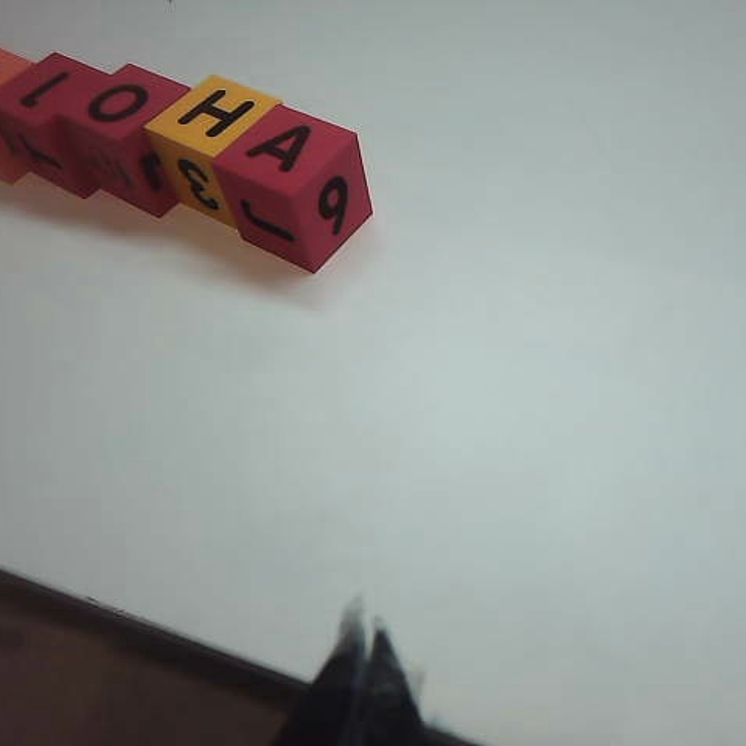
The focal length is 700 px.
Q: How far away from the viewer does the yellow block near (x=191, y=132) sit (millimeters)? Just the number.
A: 347
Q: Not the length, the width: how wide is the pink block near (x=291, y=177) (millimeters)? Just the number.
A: 69
